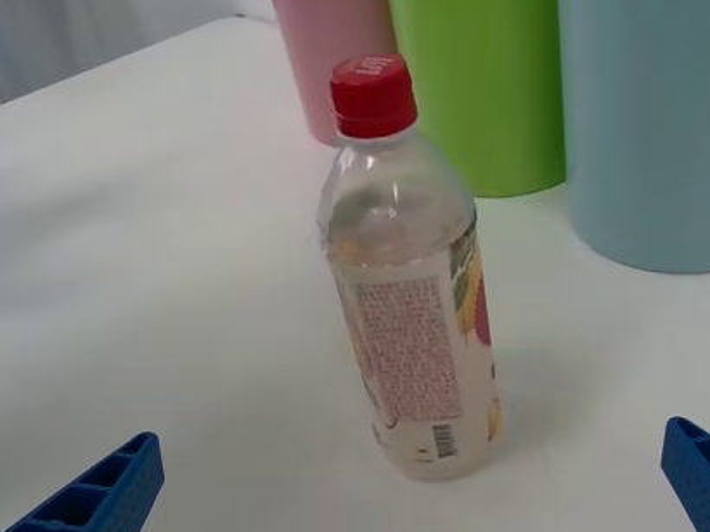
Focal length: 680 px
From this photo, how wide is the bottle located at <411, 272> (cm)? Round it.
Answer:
It measures about 6 cm.
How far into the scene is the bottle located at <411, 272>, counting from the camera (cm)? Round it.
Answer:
27 cm from the camera.
